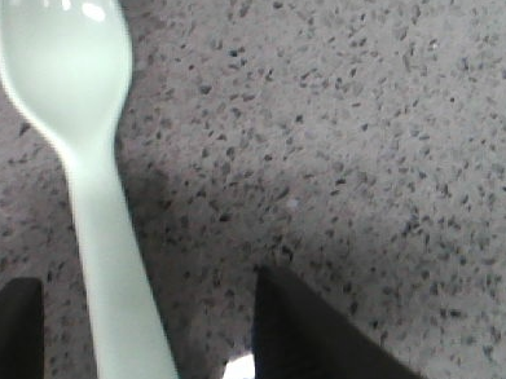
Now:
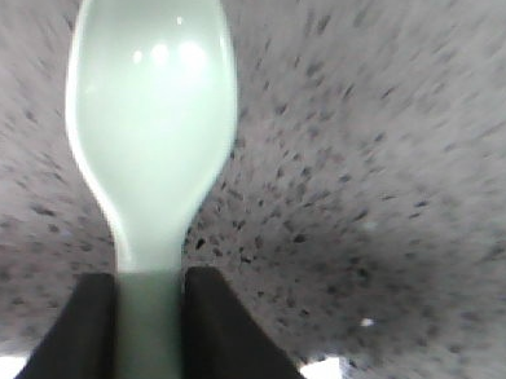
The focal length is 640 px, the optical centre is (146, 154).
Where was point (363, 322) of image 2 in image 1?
hidden
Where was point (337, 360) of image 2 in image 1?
hidden
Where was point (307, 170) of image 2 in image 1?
[231, 149]
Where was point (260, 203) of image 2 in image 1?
[186, 183]
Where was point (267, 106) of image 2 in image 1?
[192, 88]
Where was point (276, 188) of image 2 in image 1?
[201, 168]
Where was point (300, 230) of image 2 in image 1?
[226, 210]
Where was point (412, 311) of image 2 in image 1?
[334, 287]
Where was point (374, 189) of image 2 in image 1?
[296, 168]
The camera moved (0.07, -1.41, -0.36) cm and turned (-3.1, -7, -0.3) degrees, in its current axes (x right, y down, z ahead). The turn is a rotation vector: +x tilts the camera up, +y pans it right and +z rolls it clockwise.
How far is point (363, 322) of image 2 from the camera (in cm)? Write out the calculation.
Same point in image 1: hidden, so can't triangulate
Depth ≈ 16.5 cm
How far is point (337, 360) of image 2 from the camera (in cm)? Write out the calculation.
Same point in image 1: hidden, so can't triangulate
Depth ≈ 16.5 cm
